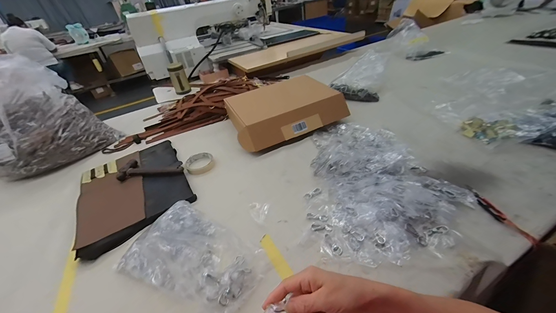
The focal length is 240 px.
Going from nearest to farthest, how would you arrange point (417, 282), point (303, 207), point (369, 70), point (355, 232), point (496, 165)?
point (417, 282)
point (355, 232)
point (303, 207)
point (496, 165)
point (369, 70)

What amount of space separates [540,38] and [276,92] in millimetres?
1480

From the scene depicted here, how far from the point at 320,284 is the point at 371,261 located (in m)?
0.177

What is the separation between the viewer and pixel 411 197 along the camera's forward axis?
505mm

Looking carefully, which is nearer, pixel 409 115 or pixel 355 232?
pixel 355 232

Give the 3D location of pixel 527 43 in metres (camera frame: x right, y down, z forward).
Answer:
(1.305, -0.592, 1.239)

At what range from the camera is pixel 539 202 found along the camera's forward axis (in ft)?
1.660

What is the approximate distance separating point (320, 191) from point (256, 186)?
6.53 inches

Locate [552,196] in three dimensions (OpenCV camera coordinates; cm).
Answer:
(59.7, 8.7, 51.4)

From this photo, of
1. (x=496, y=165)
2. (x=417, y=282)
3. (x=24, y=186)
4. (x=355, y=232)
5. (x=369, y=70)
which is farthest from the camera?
(x=369, y=70)

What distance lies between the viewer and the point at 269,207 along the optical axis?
0.561m

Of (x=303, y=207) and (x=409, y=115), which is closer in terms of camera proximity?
(x=303, y=207)

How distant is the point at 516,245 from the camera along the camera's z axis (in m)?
0.435

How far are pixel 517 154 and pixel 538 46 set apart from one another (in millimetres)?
1046

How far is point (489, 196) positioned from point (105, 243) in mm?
866

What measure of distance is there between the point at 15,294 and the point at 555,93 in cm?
157.7

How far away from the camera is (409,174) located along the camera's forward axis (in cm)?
59.7

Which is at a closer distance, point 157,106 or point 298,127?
point 298,127

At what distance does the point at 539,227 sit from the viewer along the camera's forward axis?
453mm

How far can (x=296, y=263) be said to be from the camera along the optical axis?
0.446 metres

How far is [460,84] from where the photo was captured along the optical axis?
99.0 cm

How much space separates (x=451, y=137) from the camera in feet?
2.410

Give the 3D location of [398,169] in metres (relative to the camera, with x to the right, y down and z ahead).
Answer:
(0.295, 0.033, 0.582)
